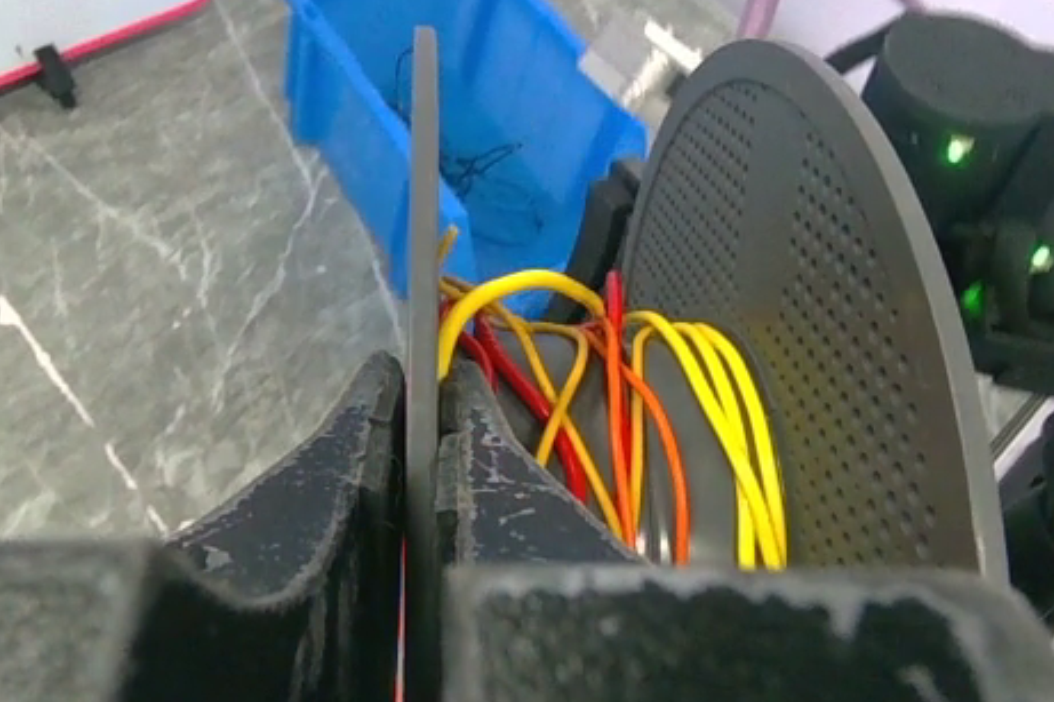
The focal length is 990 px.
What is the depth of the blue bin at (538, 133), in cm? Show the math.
Actual size ≈ 17.1 cm
Edges: (338, 177), (566, 27)
Size in the image = √((566 - 338)² + (177 - 27)²) = 273 px
Depth = focal length × actual size / size in the image = 990 × 17.1 / 273 = 62.0 cm
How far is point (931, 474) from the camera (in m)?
0.123
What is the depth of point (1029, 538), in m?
0.528
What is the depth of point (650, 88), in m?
0.327
